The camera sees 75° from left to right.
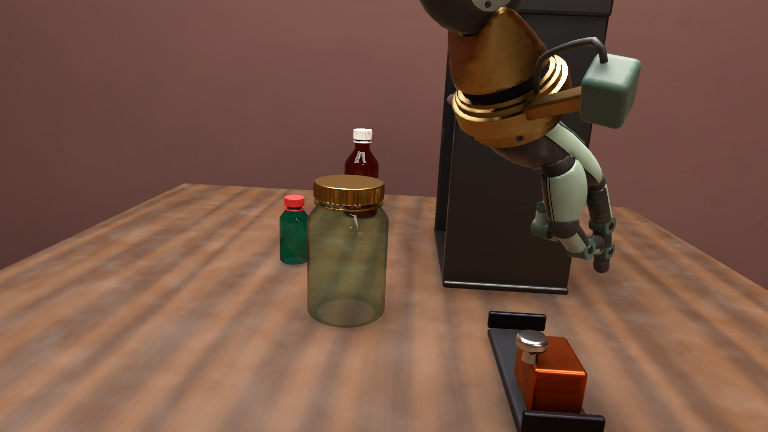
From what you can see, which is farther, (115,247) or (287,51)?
(287,51)

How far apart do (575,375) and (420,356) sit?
134 mm

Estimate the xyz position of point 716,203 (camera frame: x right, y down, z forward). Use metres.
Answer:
(0.683, -0.026, 1.029)

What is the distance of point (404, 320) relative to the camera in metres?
0.48

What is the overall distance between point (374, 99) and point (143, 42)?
474 millimetres

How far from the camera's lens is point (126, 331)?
441 mm

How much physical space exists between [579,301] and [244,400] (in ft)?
1.20

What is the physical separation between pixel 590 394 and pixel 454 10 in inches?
11.90

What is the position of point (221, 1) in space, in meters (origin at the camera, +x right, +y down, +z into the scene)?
(-0.315, -0.416, 0.971)

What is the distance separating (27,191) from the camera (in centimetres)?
109.5

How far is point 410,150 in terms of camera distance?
3.381ft

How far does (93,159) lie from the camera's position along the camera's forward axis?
1.07 m

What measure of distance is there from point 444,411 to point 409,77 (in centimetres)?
75.9

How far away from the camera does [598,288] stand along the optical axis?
0.58 m

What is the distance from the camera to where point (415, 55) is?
980mm

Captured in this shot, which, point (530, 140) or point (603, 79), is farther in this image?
point (530, 140)

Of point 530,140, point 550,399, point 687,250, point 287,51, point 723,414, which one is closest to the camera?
point 530,140

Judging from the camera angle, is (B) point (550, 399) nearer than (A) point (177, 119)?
Yes

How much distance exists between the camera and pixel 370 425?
33.7 cm

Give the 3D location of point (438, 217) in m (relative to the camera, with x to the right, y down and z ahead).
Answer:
(0.080, 0.002, 0.740)

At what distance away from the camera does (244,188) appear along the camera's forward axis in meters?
0.99

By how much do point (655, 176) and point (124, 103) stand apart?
3.603ft

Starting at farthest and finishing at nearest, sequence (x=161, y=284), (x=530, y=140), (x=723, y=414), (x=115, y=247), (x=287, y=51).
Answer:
(x=287, y=51), (x=115, y=247), (x=161, y=284), (x=723, y=414), (x=530, y=140)
